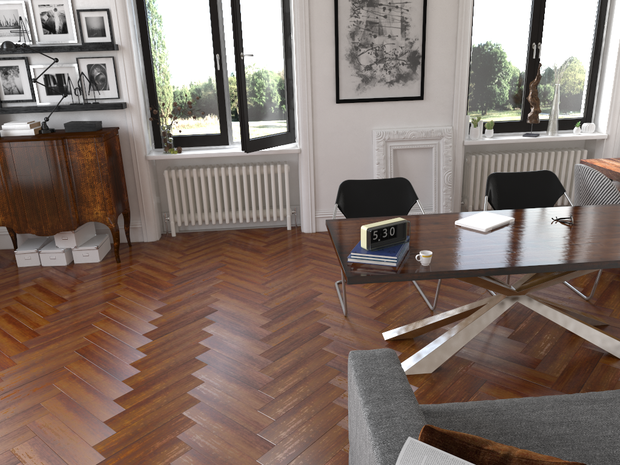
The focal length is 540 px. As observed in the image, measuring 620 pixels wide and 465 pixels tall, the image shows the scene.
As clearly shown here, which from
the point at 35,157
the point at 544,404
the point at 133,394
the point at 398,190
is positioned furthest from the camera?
the point at 35,157

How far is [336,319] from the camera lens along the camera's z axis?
3853 millimetres

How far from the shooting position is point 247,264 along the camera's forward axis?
4.94 m

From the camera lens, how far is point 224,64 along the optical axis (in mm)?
5440

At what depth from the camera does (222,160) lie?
5841mm

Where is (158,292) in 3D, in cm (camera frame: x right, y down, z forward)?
(-124, 39, 441)

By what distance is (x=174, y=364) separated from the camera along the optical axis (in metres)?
3.36

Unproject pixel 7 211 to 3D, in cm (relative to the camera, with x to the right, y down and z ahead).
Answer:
(-272, -29, 483)

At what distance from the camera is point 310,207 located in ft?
18.6

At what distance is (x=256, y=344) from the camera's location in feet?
11.7

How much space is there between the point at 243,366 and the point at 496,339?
5.41 ft

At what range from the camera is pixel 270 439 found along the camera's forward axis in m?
2.66

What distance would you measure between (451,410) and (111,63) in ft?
14.6

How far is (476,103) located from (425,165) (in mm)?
893

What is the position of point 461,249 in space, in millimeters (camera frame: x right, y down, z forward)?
(835, 31, 2967)

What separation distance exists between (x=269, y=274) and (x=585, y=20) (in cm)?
421

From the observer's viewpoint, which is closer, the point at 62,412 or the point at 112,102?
the point at 62,412

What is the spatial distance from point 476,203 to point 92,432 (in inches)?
180

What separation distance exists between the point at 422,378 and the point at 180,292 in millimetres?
2174

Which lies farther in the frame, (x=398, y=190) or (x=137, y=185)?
(x=137, y=185)

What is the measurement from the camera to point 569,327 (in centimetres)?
327

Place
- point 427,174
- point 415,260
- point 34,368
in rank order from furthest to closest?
point 427,174, point 34,368, point 415,260
